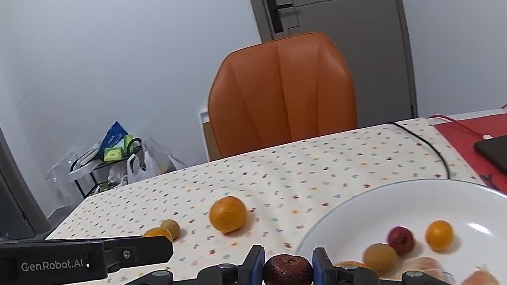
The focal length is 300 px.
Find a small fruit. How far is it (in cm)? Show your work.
Pixel: (226, 214)
Opposite edges: (210, 222), (245, 207)
Apparent span = √((245 - 210)² + (222 - 207)²) = 38 px
Actual span ≈ 4.4 cm
Depth = focal length · actual span / apparent span = 300 · 4.4 / 38 = 34.7 cm
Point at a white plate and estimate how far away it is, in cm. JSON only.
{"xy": [500, 236], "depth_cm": 20.8}
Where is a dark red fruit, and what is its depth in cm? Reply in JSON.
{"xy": [399, 238], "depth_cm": 23.4}
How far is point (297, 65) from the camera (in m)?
0.931
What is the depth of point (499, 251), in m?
0.201
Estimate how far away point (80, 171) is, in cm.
183.8
